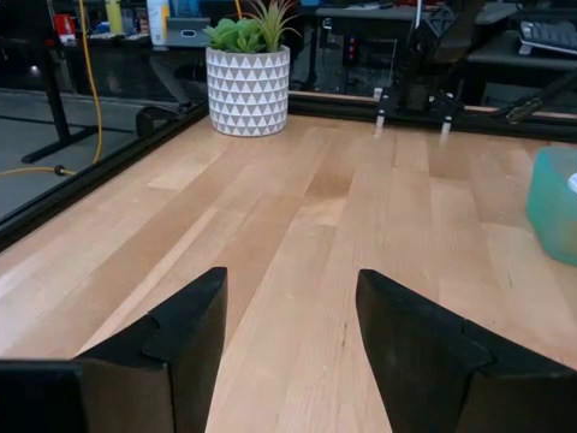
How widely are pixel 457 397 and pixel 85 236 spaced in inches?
15.01

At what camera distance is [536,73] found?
94.9 cm

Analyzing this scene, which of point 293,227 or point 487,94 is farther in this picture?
point 487,94

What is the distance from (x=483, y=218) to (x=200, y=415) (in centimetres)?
42.4

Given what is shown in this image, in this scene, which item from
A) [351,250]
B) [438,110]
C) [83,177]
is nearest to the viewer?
[351,250]

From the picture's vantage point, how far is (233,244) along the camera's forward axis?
0.369m

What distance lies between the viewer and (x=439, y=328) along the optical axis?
0.072 metres

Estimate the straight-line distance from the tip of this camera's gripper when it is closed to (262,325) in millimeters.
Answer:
186

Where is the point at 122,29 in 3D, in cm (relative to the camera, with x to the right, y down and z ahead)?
(-93.0, -104.3, 210.4)

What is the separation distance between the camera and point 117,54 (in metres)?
2.003

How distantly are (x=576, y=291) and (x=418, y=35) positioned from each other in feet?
1.464

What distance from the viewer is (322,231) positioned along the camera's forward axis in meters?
0.398

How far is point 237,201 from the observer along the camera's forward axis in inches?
17.46

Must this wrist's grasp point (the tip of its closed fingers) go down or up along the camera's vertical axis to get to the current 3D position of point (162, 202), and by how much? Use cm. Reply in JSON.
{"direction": "up", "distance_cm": 3.6}

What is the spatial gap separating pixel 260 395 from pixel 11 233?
29.0 cm

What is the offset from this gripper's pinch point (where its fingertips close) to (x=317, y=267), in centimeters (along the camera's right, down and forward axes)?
(2.3, 2.5, 23.6)

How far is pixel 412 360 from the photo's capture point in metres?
0.076

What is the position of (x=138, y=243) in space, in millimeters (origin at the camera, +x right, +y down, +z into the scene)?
(-144, 26, 364)

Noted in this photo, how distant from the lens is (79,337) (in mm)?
263

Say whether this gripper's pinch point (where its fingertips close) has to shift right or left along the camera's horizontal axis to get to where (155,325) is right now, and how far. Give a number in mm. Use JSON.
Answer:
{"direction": "left", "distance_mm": 26}

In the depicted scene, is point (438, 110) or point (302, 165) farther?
point (438, 110)

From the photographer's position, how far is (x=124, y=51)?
1935mm

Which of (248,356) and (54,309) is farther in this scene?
(54,309)

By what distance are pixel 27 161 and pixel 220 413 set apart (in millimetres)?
2695

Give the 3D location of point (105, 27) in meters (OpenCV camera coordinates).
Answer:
(-1.064, -1.099, 2.179)

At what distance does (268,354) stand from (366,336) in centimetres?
17.8

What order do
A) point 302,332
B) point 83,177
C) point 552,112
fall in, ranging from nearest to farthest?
1. point 302,332
2. point 83,177
3. point 552,112
